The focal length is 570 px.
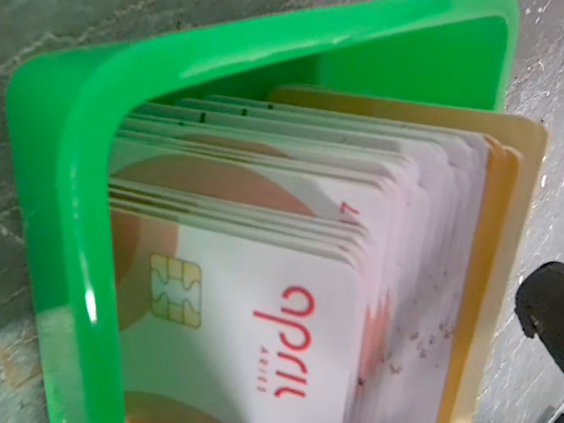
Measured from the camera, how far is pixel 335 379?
0.086 metres

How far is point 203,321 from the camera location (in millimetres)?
87

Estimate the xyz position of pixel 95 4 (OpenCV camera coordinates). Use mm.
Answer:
(-32, -33, 91)

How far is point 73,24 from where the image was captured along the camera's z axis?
0.089 meters

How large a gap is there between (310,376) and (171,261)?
0.026 metres

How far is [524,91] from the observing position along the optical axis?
23.9cm

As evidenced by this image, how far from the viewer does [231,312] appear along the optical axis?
8.5cm

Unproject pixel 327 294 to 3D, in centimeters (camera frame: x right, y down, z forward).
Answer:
(0.6, 1.0, 8.0)

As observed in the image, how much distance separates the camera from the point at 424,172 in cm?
9.0

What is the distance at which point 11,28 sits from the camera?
0.082 metres

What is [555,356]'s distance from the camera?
0.165m

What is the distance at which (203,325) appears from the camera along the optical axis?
8.7 cm

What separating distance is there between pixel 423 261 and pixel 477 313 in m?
0.032

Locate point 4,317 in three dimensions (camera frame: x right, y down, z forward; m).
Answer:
(-0.051, 0.018, 0.099)
